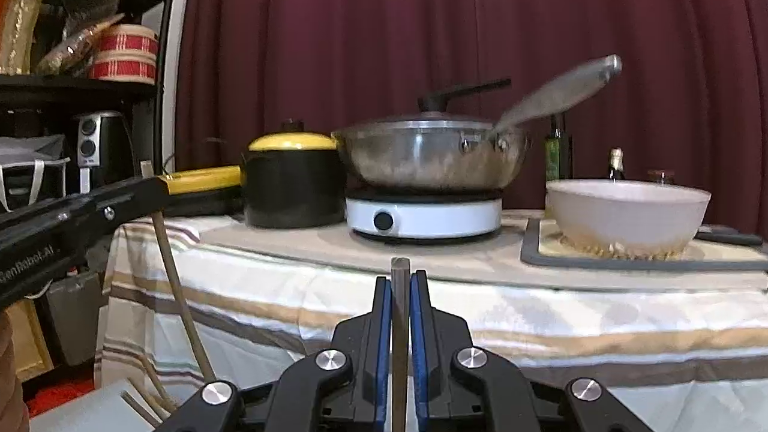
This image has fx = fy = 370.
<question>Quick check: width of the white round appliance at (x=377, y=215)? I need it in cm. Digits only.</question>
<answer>5.9</answer>
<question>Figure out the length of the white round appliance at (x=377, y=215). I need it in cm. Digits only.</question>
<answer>23.5</answer>
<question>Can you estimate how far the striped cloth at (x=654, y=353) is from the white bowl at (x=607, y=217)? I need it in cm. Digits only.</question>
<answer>15.8</answer>
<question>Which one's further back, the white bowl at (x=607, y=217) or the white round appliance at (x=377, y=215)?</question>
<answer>white round appliance</answer>
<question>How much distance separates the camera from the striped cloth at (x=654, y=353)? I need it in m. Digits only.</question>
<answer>0.270</answer>
